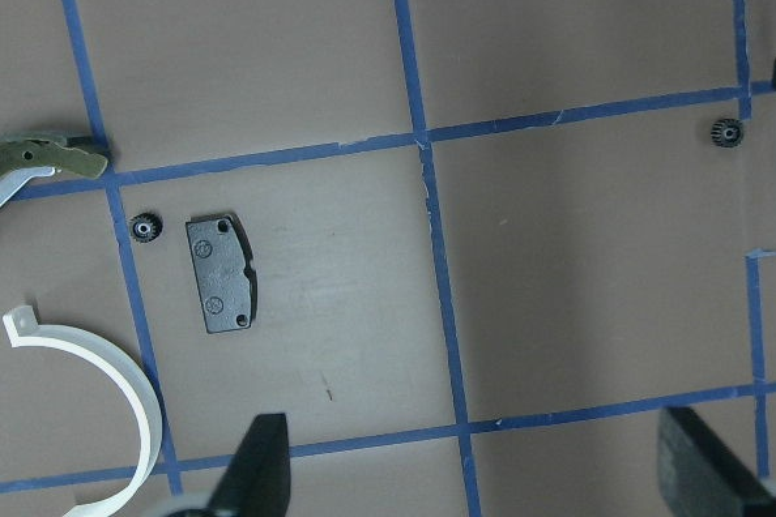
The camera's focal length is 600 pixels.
pointing at the small black bearing gear at (727,131): required horizontal and vertical move -> Right 213 millimeters; up 82 millimeters.
How far is the small black toothed gear at (146,226) from the fingertips, broken down into sideways, up-down and forward-back? -> Left 218 millimeters; up 11 millimeters; forward 294 millimeters.
By how much should the gripper move forward to bring its tips level with the small black bearing gear at (727,131)? -> Approx. 294 millimeters.
